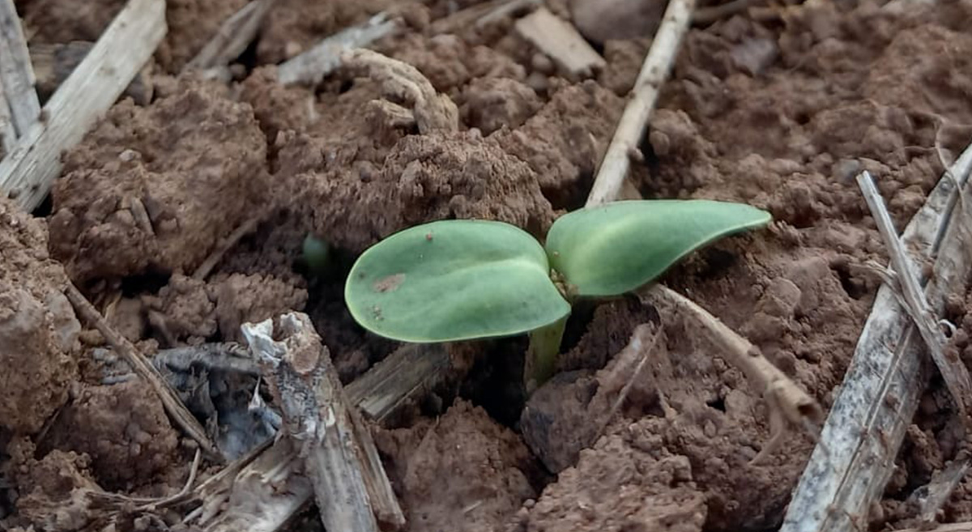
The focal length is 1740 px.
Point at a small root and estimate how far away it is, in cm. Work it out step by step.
Pixel: (407, 89)
Edges: (351, 49), (458, 126)
Apparent span = sqrt((458 - 351)^2 + (126 - 49)^2) = 132 px
Physical span ≈ 1.8 cm
Distance from the camera = focal length * physical span / apparent span = 1740 * 1.8 / 132 = 23.7 cm
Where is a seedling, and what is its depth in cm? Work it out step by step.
Pixel: (528, 270)
Edges: (350, 308), (769, 218)
Apparent span = sqrt((769 - 350)^2 + (308 - 218)^2) = 429 px
Physical span ≈ 5.0 cm
Distance from the camera = focal length * physical span / apparent span = 1740 * 5.0 / 429 = 20.3 cm
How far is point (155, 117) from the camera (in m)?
0.238
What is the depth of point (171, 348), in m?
0.218
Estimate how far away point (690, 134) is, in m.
0.238
